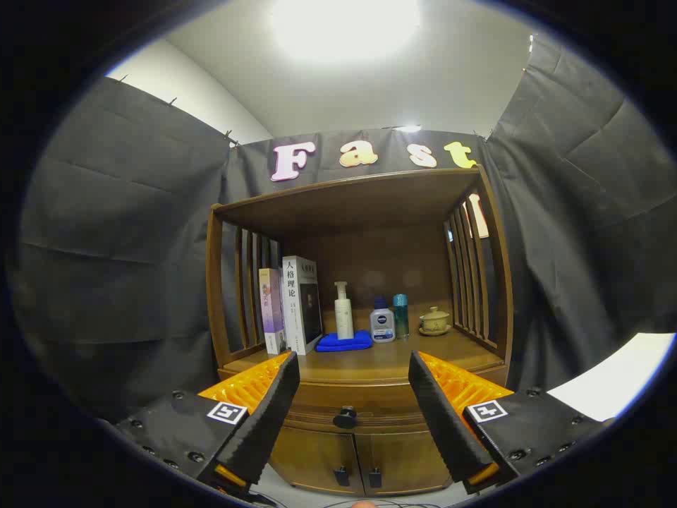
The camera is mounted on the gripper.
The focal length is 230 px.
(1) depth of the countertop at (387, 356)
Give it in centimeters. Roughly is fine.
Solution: roughly 42 centimeters
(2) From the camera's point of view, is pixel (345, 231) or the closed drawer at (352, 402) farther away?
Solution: pixel (345, 231)
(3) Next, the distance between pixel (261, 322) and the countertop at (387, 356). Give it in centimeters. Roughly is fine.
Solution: roughly 32 centimeters
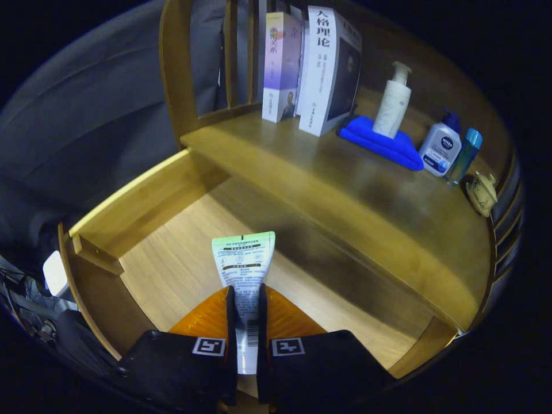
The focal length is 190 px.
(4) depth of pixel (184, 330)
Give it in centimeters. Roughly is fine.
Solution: roughly 6 centimeters
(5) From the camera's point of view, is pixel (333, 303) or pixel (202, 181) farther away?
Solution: pixel (202, 181)
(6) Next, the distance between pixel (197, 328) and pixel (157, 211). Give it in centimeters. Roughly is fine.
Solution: roughly 20 centimeters
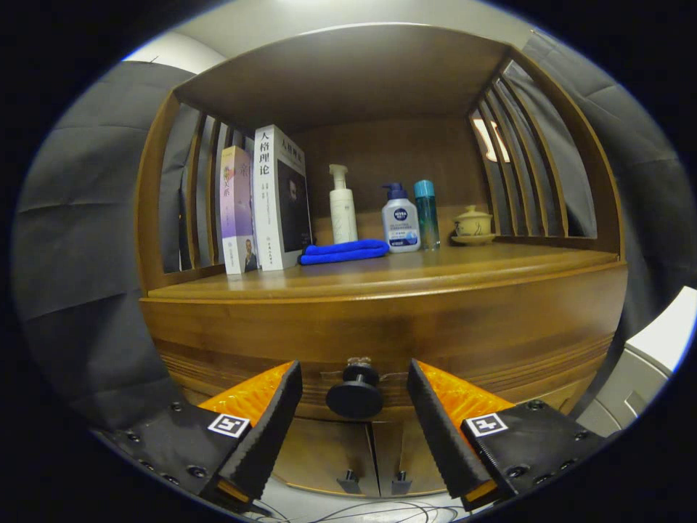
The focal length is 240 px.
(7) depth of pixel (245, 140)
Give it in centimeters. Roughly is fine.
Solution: roughly 44 centimeters
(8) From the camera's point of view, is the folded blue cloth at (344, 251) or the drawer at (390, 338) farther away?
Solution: the folded blue cloth
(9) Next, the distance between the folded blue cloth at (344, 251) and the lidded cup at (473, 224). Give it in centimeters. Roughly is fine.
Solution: roughly 23 centimeters
